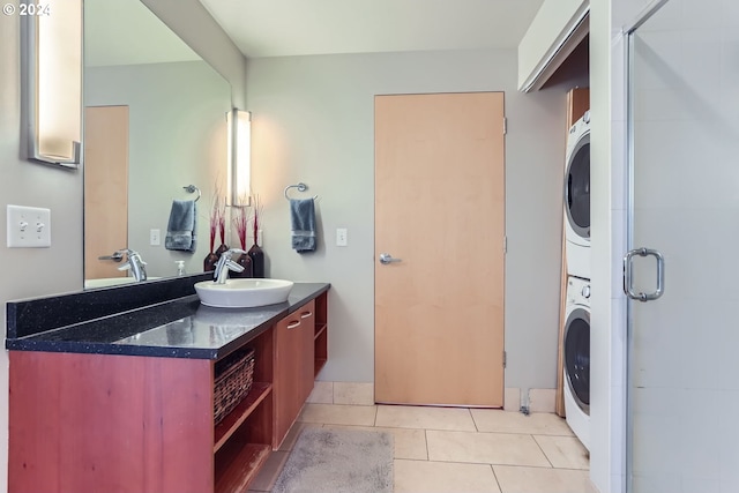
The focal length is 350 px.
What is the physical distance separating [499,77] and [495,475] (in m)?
2.24

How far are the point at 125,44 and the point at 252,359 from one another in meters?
1.32

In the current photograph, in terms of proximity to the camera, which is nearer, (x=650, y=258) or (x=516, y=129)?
(x=650, y=258)

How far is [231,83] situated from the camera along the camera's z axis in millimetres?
2166

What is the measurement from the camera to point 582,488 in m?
1.56

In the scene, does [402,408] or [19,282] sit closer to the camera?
[19,282]

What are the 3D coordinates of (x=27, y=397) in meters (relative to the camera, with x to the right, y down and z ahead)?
(-0.93, 0.41, 0.95)

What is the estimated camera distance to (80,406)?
0.93 meters

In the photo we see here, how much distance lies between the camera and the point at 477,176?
2.23 m

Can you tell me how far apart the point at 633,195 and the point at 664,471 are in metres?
1.12

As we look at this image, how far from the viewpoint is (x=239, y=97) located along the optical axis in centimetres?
228

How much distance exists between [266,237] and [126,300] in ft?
3.57

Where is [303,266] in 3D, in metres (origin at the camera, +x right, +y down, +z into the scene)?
(-0.44, 0.13, 2.32)

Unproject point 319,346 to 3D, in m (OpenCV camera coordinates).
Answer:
(-0.33, 0.65, 2.26)

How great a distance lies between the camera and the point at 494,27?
2016mm

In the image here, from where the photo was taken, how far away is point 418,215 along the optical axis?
2262 millimetres

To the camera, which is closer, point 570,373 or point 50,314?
point 50,314

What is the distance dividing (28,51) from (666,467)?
104 inches

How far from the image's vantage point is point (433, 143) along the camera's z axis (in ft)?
7.39

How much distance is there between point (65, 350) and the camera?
0.93 meters

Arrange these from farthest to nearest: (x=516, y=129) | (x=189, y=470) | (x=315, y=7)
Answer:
(x=516, y=129) > (x=315, y=7) > (x=189, y=470)

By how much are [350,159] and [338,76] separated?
0.55 meters

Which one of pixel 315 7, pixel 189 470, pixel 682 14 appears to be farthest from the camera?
pixel 315 7
